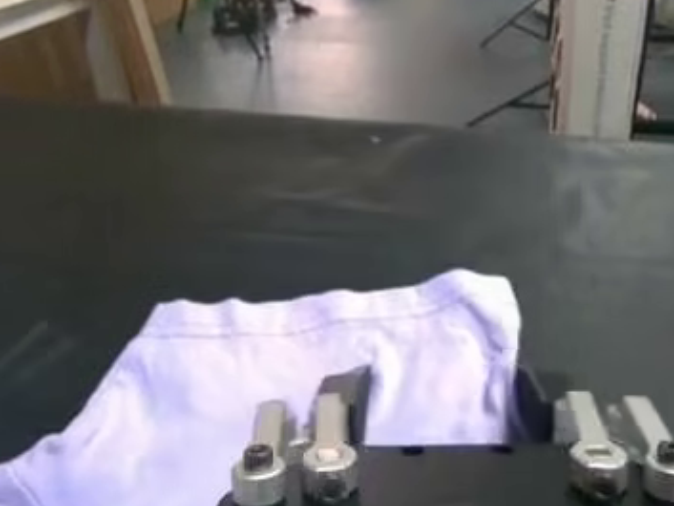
1. What's the camera depth reading for the surface at (606, 39)?
95.8 centimetres
2. What's the depth of the surface at (531, 100) in this frame?
243.6 centimetres
3. Is the surface at (270, 0) farther from the camera than the surface at (335, 75), or is it the other way around?
the surface at (270, 0)
4. Which of the surface at (233, 147) or the surface at (105, 478) is the shorter distance from the camera?
the surface at (105, 478)
5. What's the camera depth reading for the surface at (10, 432)?
23.9 centimetres
6. Roughly how far is the surface at (105, 478) from the surface at (531, 100) in the actual scene?
246.1 centimetres
7. How far from the surface at (335, 75) is the surface at (270, 0)?
113.8 centimetres
